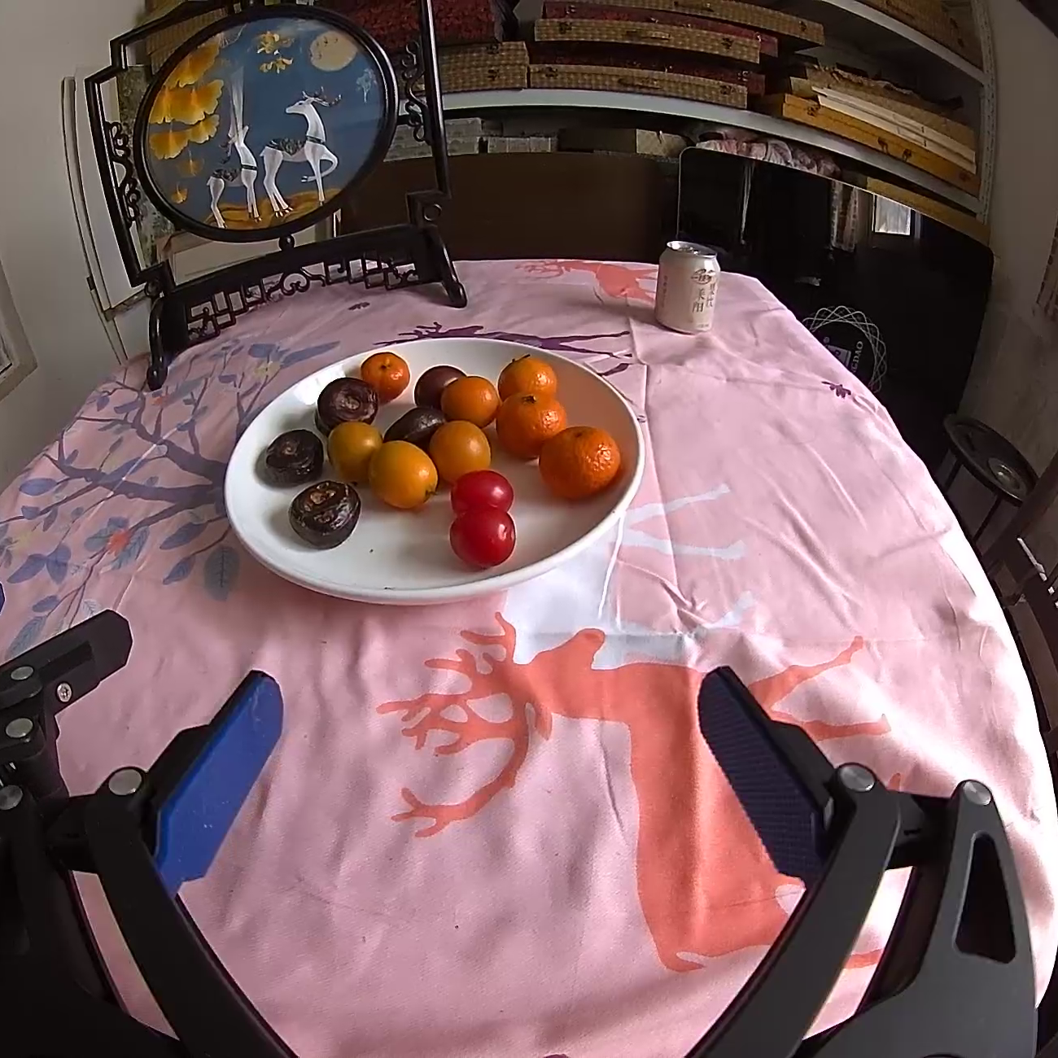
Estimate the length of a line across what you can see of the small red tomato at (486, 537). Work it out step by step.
True size: about 3.2 cm
Opposite edges: (450, 537), (514, 537)
Size in pixels = 514 - 450 = 64 px
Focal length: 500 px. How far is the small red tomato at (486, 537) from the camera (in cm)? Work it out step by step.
Depth = focal length * true size / size in pixels = 500 * 3.2 / 64 = 25.0 cm
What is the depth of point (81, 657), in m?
0.100
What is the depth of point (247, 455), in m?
0.298
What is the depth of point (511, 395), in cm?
30.9
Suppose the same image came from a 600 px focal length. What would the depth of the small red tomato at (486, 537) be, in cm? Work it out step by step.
Depth = focal length * true size / size in pixels = 600 * 3.2 / 64 = 30.0 cm
